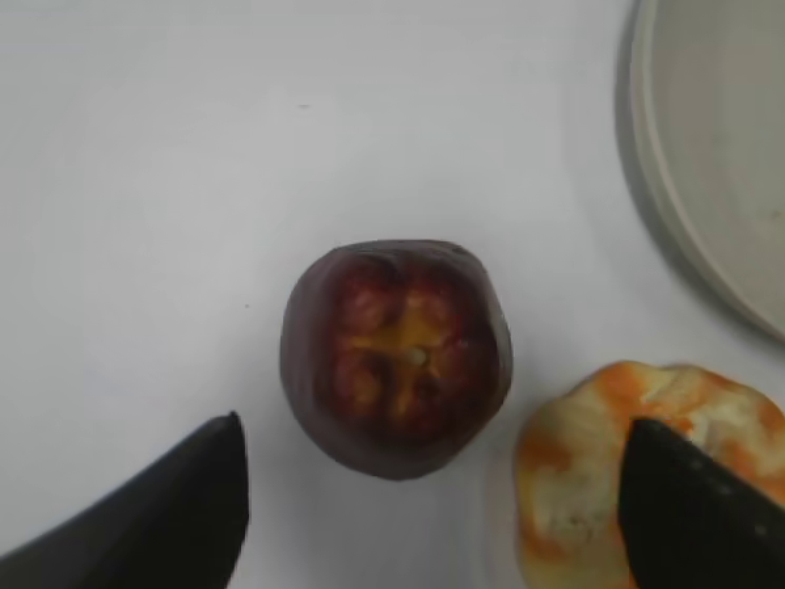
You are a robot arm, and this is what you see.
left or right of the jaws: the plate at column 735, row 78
That's right.
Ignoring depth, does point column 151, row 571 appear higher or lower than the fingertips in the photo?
In the photo, point column 151, row 571 appears lower than the fingertips.
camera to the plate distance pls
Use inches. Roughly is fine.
That's 11 inches.
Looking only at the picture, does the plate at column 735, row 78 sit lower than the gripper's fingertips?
No.
